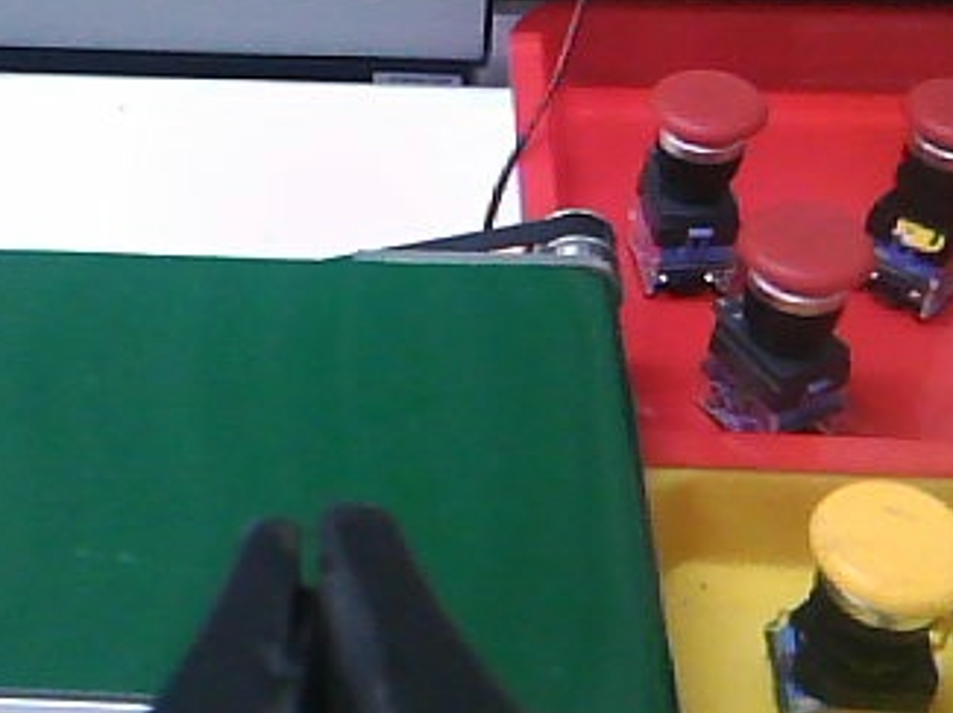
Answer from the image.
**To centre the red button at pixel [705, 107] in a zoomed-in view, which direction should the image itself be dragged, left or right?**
left

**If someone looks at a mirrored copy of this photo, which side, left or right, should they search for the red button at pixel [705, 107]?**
left

